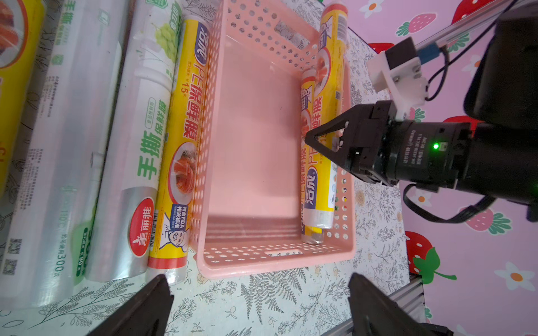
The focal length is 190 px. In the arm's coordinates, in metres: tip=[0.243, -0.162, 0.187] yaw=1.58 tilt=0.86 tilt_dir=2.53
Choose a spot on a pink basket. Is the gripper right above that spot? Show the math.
Pink basket: pixel (273, 261)
Going straight down, the gripper lands at: (205, 248)
Error right in the image ≈ 0.079 m
Error up in the image ≈ -0.021 m
Image right, in the arm's axes = (cos(yaw), sin(yaw)) = (cos(1.58), sin(1.58)) = (-0.009, 1.000)
Image up, in the arm's axes = (-sin(yaw), cos(yaw)) = (-1.000, -0.009)
Move = error right * image right + error up * image up = 0.079 * (-0.009, 1.000) + (-0.021) * (-1.000, -0.009) = (0.020, 0.079) m
Target = tip + move = (0.243, -0.162) + (0.020, 0.079) = (0.263, -0.083) m
Length of the move = sqrt(0.020^2 + 0.079^2) = 0.081 m
Lined up (within 0.02 m)? 0.081 >= 0.02, so no
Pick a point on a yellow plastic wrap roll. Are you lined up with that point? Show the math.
Yellow plastic wrap roll: pixel (331, 58)
Going straight down, the gripper lands at: (205, 248)
Error right in the image ≈ 0.163 m
Error up in the image ≈ 0.240 m
Image right, in the arm's axes = (cos(yaw), sin(yaw)) = (cos(1.58), sin(1.58)) = (-0.009, 1.000)
Image up, in the arm's axes = (-sin(yaw), cos(yaw)) = (-1.000, -0.009)
Move = error right * image right + error up * image up = 0.163 * (-0.009, 1.000) + 0.240 * (-1.000, -0.009) = (-0.241, 0.161) m
Target = tip + move = (0.243, -0.162) + (-0.241, 0.161) = (0.002, -0.001) m
Length of the move = sqrt((-0.241)^2 + 0.161^2) = 0.290 m
Lined up (within 0.02 m)? 0.290 >= 0.02, so no
